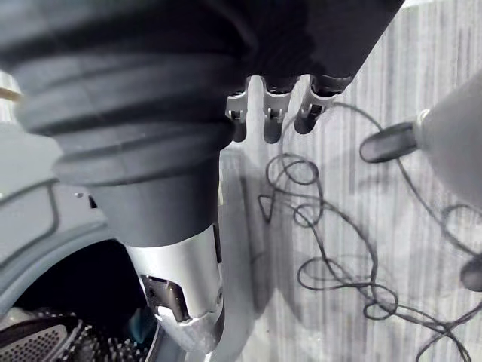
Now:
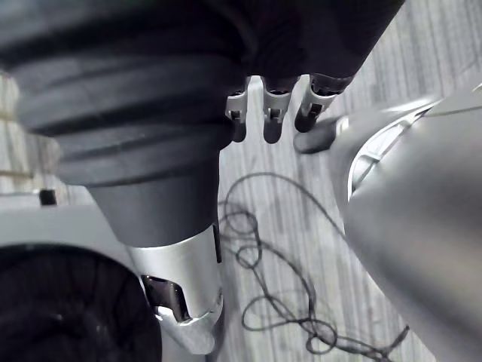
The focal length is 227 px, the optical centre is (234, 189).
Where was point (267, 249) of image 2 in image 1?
[331, 210]
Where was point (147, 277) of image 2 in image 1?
on the gripper
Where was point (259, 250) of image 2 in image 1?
[321, 209]
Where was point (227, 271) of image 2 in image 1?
[284, 228]
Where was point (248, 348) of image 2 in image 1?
[297, 305]
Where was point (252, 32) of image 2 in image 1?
on the gripper
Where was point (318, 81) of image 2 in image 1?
on the gripper
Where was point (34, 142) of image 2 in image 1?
hidden
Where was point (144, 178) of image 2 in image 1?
on the gripper
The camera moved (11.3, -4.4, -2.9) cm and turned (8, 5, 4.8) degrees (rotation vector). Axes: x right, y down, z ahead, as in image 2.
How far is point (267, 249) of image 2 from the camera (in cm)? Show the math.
Same point in image 1: (331, 210)
Lens distortion: small
Without the rotation = (331, 210) rotated by (-8, -5, -4.8) degrees = (313, 234)
Shift in x = 313 − 267 = 46 px
Pixels from centre = 313 − 234 = 79 px
Depth = (focal length × move right − pixels from centre × move ahead) ÷ shift = (227 × 11.3 − 79 × (-2.9)) ÷ 46 = (2565.1 − (-229.1)) ÷ 46 = 2794.2 ÷ 46 = 60.7 cm
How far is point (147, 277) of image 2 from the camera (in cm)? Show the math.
Same point in image 1: it moves with the camera, so can't triangulate
Depth ≈ 6.9 cm
